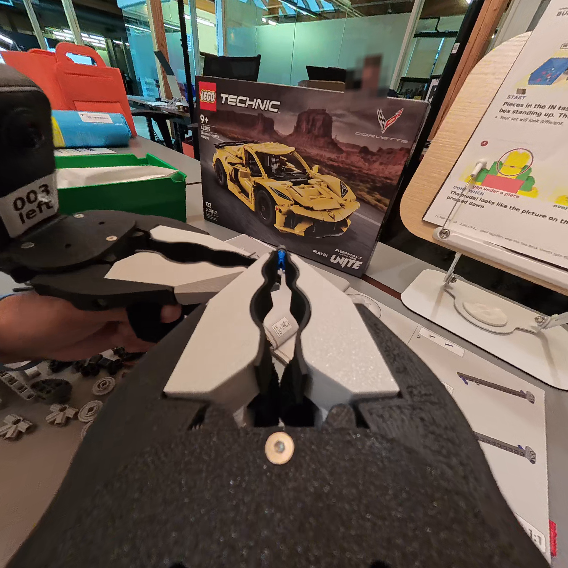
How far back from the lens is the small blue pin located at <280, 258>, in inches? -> The small blue pin located at <280, 258> sits about 5.5 inches away.
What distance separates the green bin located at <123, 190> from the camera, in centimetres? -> 41.9 centimetres from the camera.
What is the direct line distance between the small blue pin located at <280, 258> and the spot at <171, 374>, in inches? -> ~3.4 inches
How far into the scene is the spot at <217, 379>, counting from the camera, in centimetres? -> It's about 6.7 centimetres away.
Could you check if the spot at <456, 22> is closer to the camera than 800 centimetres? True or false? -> true
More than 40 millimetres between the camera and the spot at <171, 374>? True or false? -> true
